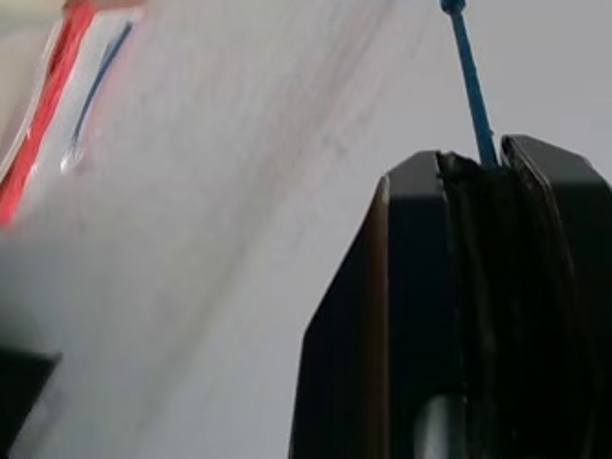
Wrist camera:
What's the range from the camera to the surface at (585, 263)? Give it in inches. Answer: It's roughly 2.6 inches from the lens.
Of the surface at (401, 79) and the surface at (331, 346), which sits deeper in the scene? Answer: The surface at (401, 79) is further.
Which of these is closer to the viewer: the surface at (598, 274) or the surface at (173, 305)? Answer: The surface at (598, 274) is the nearer one.
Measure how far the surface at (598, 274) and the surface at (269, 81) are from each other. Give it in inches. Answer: Just about 23.4 inches.
